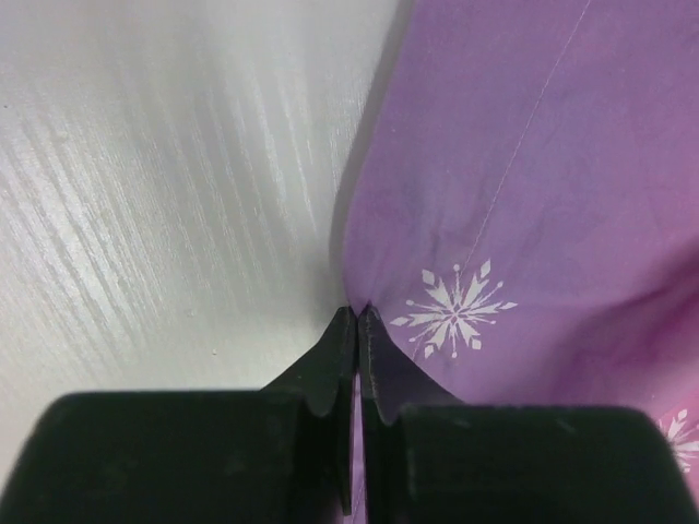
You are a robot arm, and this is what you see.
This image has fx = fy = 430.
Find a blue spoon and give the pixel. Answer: not visible
